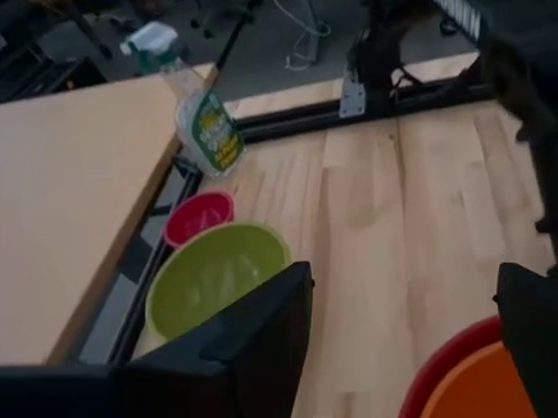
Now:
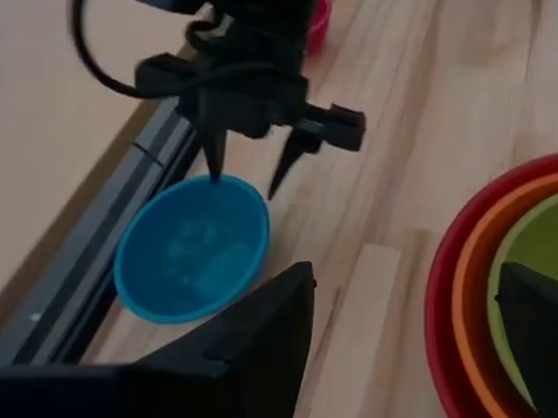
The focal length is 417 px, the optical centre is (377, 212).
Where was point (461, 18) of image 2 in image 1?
[345, 188]
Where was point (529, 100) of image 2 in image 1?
[411, 249]
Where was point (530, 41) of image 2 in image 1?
[402, 197]
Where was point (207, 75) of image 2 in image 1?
moved
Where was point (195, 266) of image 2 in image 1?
out of view
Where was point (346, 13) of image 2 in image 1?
[249, 200]
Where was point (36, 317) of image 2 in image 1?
out of view
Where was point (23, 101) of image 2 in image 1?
out of view
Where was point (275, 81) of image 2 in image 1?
moved
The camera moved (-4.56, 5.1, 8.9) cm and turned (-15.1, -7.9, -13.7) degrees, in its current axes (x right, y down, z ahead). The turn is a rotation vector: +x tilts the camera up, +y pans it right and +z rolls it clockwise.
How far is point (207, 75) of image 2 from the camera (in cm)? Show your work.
Match in image 1: it moved, so can't triangulate
Depth by eye ≈ 27.8 cm
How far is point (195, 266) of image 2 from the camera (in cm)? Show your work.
Match in image 1: out of view, so can't triangulate
Depth by eye ≈ 43.8 cm
